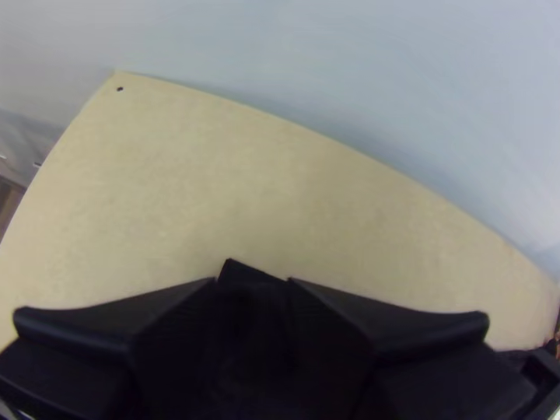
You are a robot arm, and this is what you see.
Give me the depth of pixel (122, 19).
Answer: The range from the camera to pixel (122, 19) is 0.174 m.
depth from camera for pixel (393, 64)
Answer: In camera coordinates, pixel (393, 64) has a depth of 0.195 m.
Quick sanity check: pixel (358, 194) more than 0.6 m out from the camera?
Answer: No
